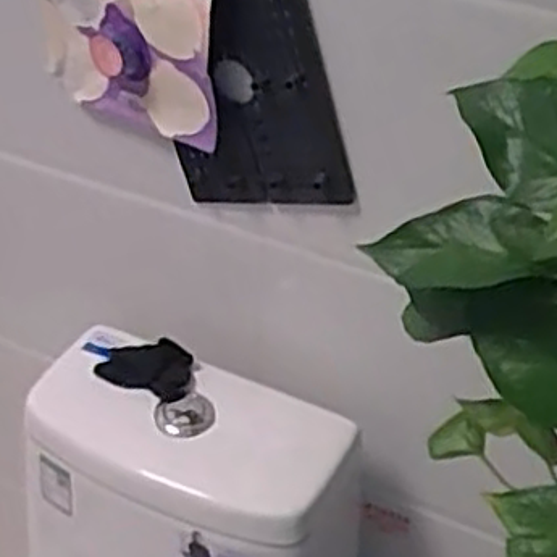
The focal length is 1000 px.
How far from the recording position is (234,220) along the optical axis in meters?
1.054

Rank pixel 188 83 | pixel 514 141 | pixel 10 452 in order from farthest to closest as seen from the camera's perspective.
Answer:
pixel 10 452
pixel 188 83
pixel 514 141

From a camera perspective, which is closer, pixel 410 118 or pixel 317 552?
pixel 410 118

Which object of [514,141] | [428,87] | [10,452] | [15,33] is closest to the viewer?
[514,141]

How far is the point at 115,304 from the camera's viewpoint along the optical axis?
1236mm

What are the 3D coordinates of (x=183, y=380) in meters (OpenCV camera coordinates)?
(-0.102, 0.108, 1.081)

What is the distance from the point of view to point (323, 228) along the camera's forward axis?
100.5cm

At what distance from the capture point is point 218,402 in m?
1.070

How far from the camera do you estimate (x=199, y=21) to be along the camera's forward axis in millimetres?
876

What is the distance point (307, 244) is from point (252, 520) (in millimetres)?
278

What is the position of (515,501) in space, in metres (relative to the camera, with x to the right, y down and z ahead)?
(0.119, 0.111, 0.506)

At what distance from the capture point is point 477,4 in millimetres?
803

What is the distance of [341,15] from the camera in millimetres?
830

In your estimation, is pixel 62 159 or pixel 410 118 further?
pixel 62 159

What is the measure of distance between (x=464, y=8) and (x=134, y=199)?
44.2 centimetres

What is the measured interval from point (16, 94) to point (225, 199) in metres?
0.289

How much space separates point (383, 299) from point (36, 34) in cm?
45.8

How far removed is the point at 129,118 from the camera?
1023 millimetres

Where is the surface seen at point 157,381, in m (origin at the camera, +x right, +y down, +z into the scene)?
(-0.129, 0.110, 1.079)

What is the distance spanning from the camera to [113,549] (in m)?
1.264

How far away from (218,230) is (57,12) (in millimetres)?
279

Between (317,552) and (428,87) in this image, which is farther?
(317,552)

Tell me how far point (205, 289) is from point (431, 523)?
37.7 centimetres
